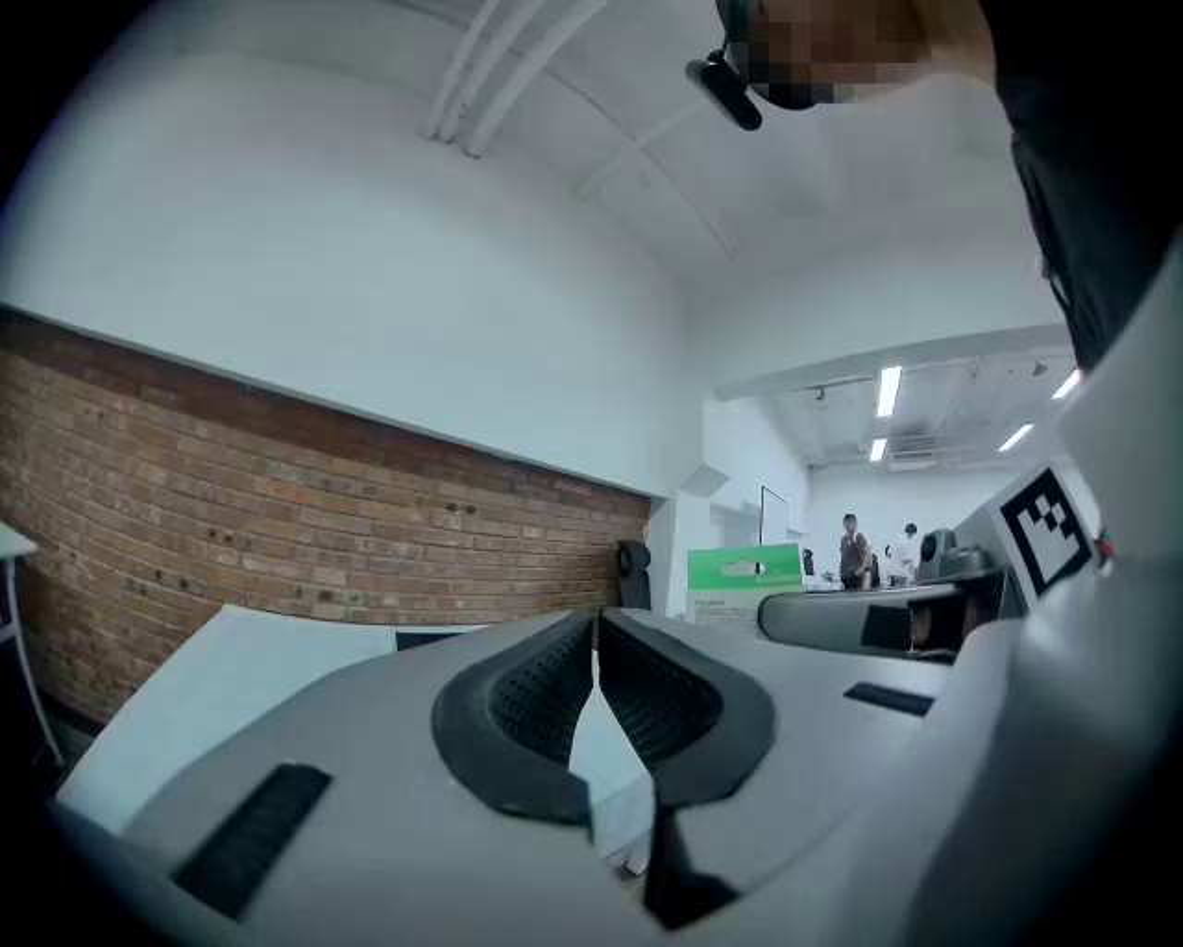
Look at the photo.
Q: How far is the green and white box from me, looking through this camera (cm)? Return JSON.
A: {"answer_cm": 15.1}
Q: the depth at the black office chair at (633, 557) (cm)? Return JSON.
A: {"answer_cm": 116.5}
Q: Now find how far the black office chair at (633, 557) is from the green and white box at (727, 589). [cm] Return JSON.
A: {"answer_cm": 106.1}
